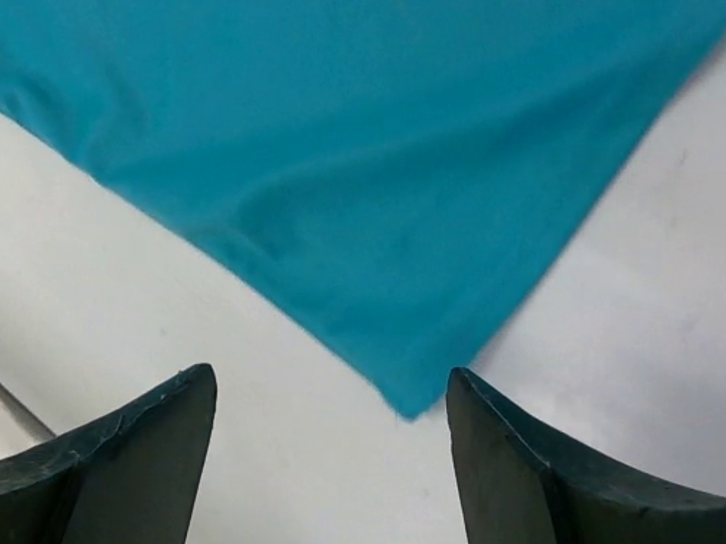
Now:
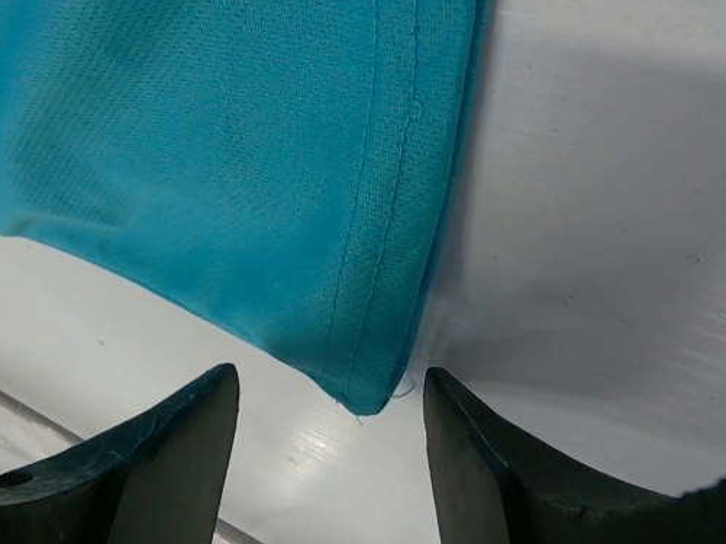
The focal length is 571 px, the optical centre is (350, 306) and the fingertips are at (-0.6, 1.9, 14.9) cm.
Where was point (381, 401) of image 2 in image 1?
[425, 408]
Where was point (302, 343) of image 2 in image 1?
[395, 362]
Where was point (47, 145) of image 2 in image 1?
[280, 199]
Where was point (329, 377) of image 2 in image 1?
[398, 387]
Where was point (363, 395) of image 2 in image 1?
[416, 402]
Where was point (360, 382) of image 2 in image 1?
[419, 392]
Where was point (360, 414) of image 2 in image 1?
[408, 417]
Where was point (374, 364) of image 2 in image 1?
[437, 379]
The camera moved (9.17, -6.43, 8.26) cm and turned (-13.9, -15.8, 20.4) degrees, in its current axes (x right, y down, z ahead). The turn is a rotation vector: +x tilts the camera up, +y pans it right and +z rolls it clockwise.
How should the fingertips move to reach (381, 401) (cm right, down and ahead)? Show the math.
In image 1: (425, 408)
Lens distortion: small
With the camera's turn undone = (425, 408) rotated by (13.9, 15.8, -20.4) degrees = (601, 209)
Parallax in x = 601 − 381 = 220 px
Pixels from centre = 601 − 350 = 251 px
Depth = (focal length × move right − pixels from centre × move ahead) ÷ parallax = (571 × 9.17 − 251 × 8.26) ÷ 220 = (5236.07 − 2073.26) ÷ 220 = 3162.81 ÷ 220 = 14.4 cm
Right of the camera = (x − centre x) × depth ÷ focal length = (381 − 350) × 14.4 ÷ 571 = 0.8 cm
Down from the camera = (y − centre y) × depth ÷ focal length = (401 − 306) × 14.4 ÷ 571 = 2.4 cm
From the fingertips = (right, down, depth) − fingertips = (0.8, 2.4, 14.4) − (-0.6, 1.9, 14.9) = (1.4, 0.5, -0.5) cm
Between the fingers? yes
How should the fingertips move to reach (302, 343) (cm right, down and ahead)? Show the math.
In image 1: (395, 362)
Lens distortion: small
With the camera's turn undone = (395, 362) rotated by (13.9, 15.8, -20.4) degrees = (553, 174)
Parallax in x = 553 − 302 = 251 px
Pixels from centre = 553 − 350 = 203 px
Depth = (focal length × move right − pixels from centre × move ahead) ÷ parallax = (571 × 9.17 − 203 × 8.26) ÷ 251 = (5236.07 − 1676.78) ÷ 251 = 3559.29 ÷ 251 = 14.2 cm
Right of the camera = (x − centre x) × depth ÷ focal length = (302 − 350) × 14.2 ÷ 571 = -1.2 cm
Down from the camera = (y − centre y) × depth ÷ focal length = (343 − 306) × 14.2 ÷ 571 = 0.9 cm
From the fingertips = (right, down, depth) − fingertips = (-1.2, 0.9, 14.2) − (-0.6, 1.9, 14.9) = (-0.6, -1.0, -0.7) cm
Between the fingers? maybe
